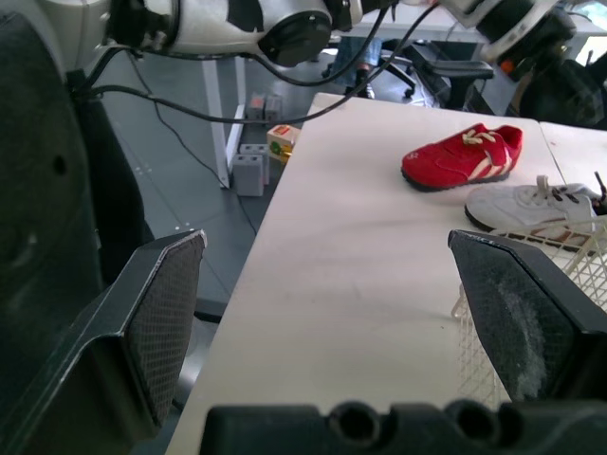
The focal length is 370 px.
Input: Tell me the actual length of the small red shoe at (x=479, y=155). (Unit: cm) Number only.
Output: 15.5
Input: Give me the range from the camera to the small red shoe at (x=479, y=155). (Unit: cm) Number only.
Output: 46.9
